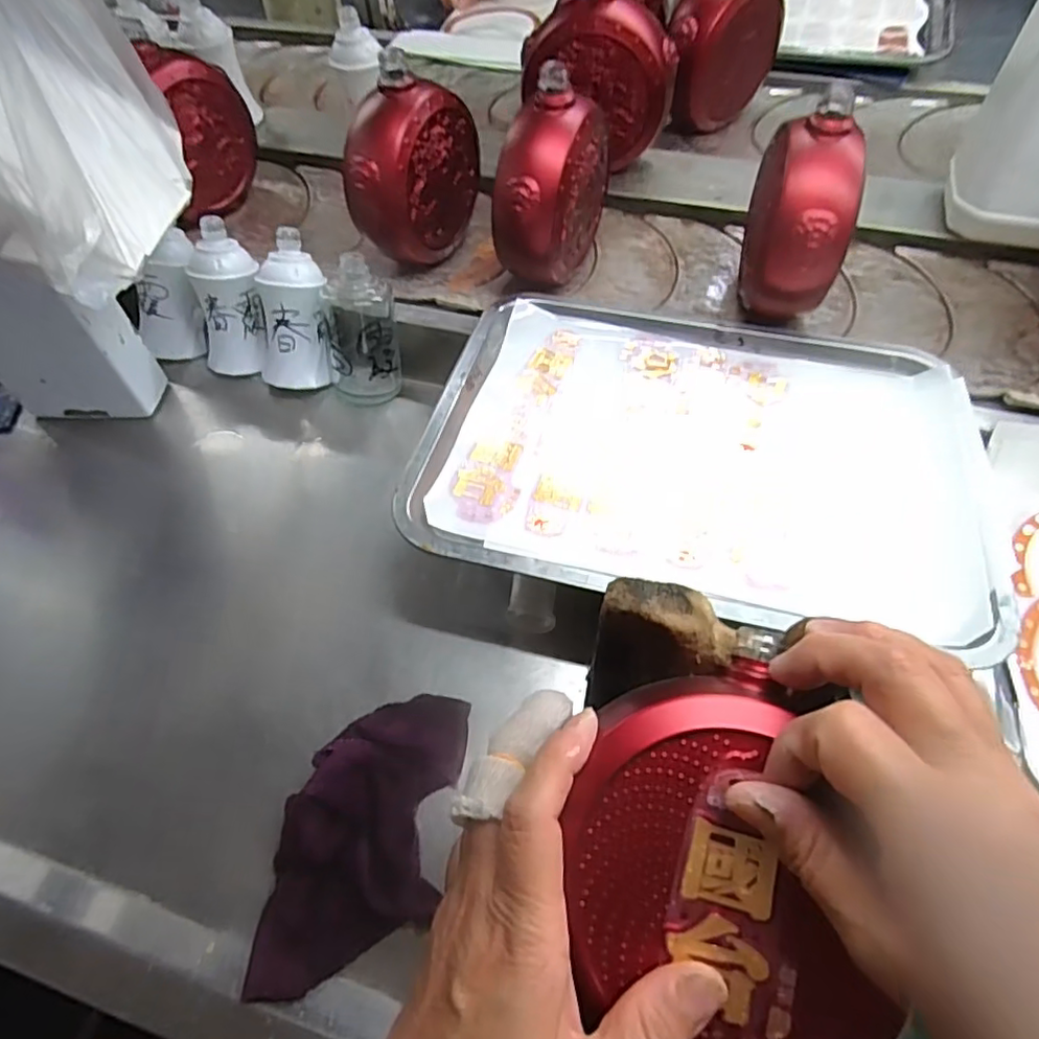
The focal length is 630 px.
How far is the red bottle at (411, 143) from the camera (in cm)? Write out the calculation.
Edges: (396, 49), (396, 261)
Actual size ≈ 18.3 cm
Size in the image = 261 − 49 = 212 px
Depth = focal length × actual size / size in the image = 630 × 18.3 / 212 = 54.4 cm
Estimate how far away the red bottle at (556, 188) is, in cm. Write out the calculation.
Edges: (563, 63), (520, 283)
Actual size ≈ 18.2 cm
Size in the image = √((563 − 520)² + (283 − 63)²) = 224 px
Depth = focal length × actual size / size in the image = 630 × 18.2 / 224 = 51.2 cm
